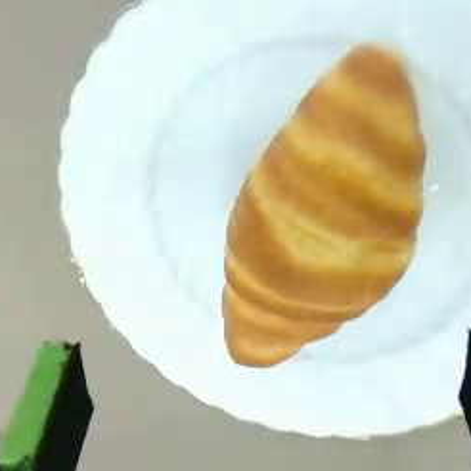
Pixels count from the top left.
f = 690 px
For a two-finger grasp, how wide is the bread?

6.8 cm

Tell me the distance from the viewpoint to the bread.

23.3 cm

